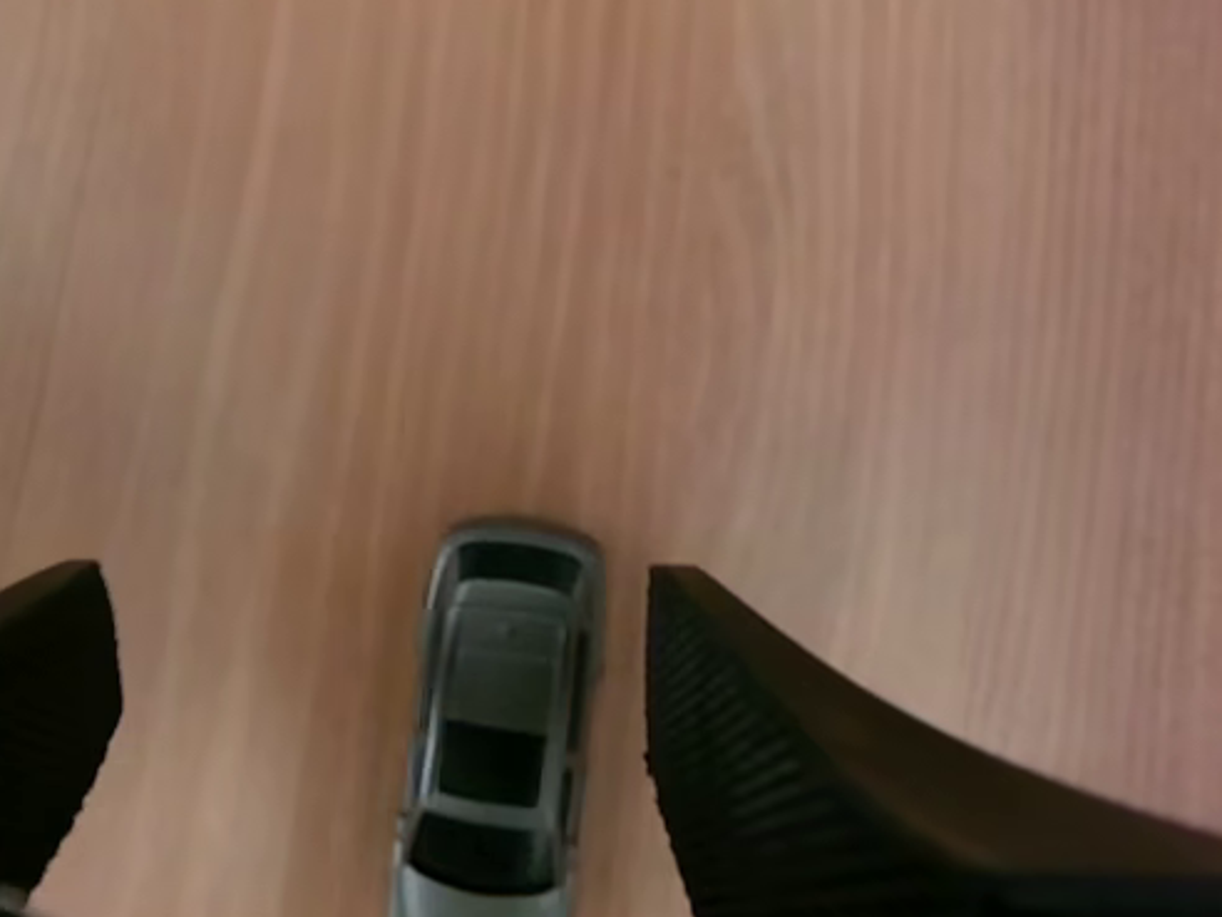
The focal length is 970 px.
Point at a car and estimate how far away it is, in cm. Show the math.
Location: (512, 622)
Edge pixels: (415, 716), (585, 737)
Size in pixels = sqrt((585 - 415)**2 + (737 - 716)**2) = 171 px
True size ~ 2.4 cm
Depth = focal length * true size / size in pixels = 970 * 2.4 / 171 = 13.6 cm
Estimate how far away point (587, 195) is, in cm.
15.9
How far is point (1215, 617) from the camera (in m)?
0.150
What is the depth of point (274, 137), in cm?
16.1
